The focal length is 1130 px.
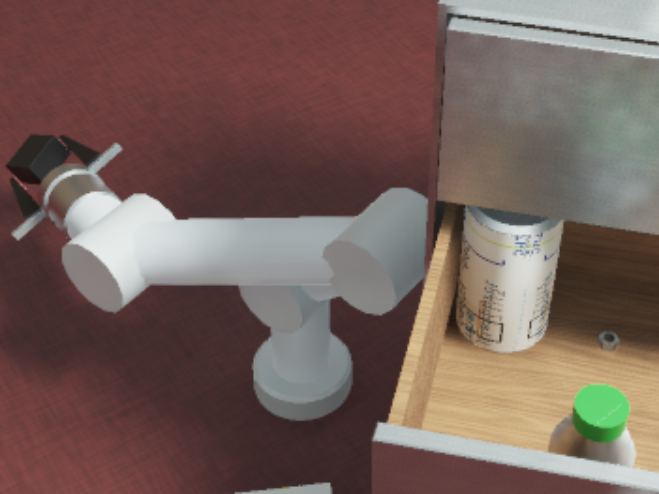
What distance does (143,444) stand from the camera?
3.601 ft

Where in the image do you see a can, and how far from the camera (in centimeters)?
[505, 277], 74.1 centimeters

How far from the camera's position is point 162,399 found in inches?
44.74

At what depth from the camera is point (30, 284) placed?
1255 millimetres

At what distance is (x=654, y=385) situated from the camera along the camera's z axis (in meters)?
0.772

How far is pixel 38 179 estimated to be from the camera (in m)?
1.197

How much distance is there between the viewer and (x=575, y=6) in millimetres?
626

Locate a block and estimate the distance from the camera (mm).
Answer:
(38, 158), 1192 mm
